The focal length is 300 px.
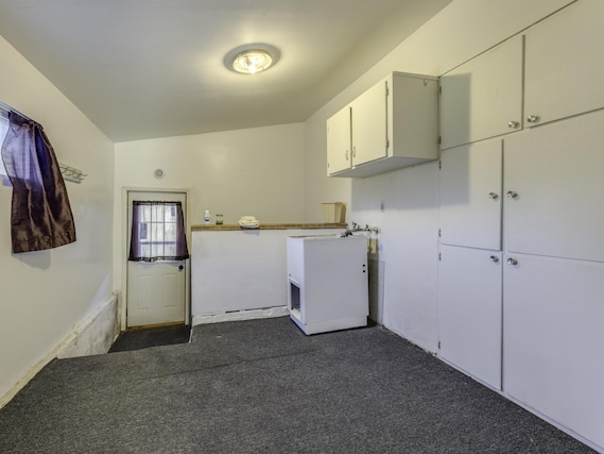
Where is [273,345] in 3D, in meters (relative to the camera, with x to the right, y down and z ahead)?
(-0.27, 1.09, 2.75)

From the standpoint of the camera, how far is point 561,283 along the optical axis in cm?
168

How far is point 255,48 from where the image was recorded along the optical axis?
94.7 inches

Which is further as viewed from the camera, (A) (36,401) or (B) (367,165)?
(B) (367,165)

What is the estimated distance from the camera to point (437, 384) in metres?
2.11

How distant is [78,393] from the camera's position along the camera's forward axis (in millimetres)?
1899

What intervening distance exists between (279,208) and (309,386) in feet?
11.1

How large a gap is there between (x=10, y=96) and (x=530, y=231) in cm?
338

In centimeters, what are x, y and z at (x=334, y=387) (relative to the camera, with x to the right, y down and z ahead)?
(22, 109, 205)

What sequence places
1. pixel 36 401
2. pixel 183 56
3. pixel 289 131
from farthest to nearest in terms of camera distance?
1. pixel 289 131
2. pixel 183 56
3. pixel 36 401

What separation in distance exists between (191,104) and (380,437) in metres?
3.55

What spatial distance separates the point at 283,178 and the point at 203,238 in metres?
2.19

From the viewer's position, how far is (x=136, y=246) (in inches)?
177

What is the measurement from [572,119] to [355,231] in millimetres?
2163

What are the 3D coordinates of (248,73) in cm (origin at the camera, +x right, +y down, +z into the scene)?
(-51, -146, 282)

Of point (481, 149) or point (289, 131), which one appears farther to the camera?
point (289, 131)

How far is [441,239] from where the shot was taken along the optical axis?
2462 mm

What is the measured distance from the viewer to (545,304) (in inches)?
69.0

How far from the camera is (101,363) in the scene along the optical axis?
230 centimetres

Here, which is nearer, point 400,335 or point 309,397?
point 309,397

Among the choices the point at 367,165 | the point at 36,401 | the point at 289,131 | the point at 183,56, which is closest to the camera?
the point at 36,401

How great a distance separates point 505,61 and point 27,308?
364 centimetres

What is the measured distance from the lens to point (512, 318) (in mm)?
1929
